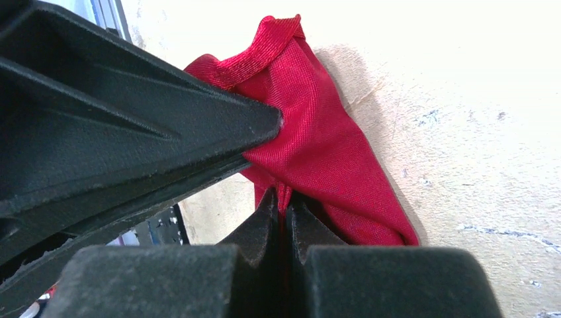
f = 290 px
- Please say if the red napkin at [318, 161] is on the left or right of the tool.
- Right.
